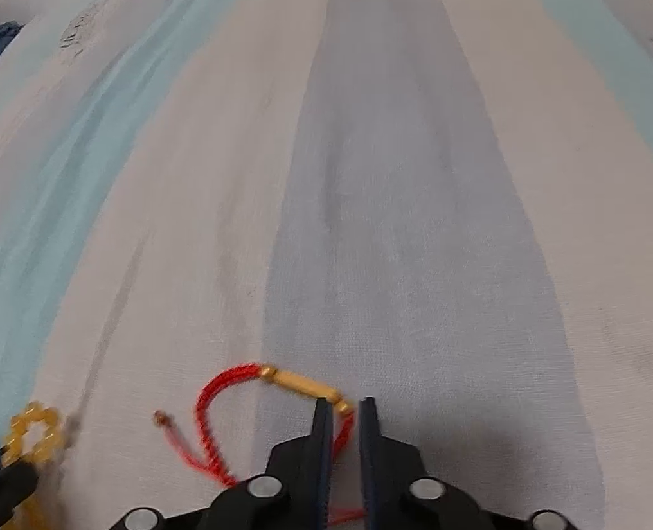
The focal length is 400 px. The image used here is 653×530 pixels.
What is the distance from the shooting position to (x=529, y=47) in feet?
1.069

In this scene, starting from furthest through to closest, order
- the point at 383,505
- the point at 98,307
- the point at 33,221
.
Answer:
the point at 33,221 > the point at 98,307 > the point at 383,505

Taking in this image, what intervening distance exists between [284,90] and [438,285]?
21.7cm

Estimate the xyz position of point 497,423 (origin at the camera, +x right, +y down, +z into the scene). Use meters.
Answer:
(0.070, 0.064, 0.142)

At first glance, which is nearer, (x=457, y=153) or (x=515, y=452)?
(x=515, y=452)

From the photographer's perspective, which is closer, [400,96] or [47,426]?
[47,426]

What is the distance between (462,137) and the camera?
24.8cm

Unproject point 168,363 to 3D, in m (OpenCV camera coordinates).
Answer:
(-0.078, 0.046, 0.177)

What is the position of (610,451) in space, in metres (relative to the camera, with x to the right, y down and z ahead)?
(0.123, 0.077, 0.124)

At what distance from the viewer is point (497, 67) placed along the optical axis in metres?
0.304

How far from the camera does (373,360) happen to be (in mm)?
166

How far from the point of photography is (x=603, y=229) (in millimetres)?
192

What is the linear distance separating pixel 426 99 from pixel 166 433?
0.277 m

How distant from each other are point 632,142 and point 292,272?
283mm

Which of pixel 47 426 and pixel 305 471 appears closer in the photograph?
pixel 305 471

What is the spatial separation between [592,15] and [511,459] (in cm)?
59.8

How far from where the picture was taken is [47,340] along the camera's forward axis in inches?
7.77

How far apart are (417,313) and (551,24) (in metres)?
0.440

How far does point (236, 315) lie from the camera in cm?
18.8

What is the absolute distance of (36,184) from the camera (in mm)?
303

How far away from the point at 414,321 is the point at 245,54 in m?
0.334

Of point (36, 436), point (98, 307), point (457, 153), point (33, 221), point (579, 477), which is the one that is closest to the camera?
point (579, 477)

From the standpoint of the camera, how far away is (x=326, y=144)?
0.257 meters
